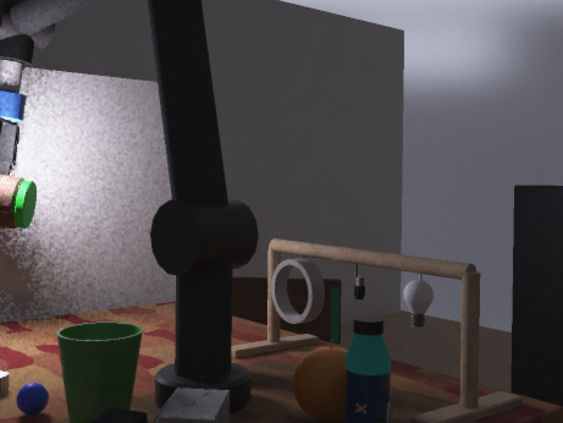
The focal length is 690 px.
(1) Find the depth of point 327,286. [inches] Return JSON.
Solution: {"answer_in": 90}
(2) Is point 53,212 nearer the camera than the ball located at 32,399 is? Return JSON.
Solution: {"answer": false}
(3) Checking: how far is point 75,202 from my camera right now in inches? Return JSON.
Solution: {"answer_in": 51}
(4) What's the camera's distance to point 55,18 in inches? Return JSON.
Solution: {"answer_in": 41}
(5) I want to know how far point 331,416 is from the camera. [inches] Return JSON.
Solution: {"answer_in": 29}
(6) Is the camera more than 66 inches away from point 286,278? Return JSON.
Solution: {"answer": false}
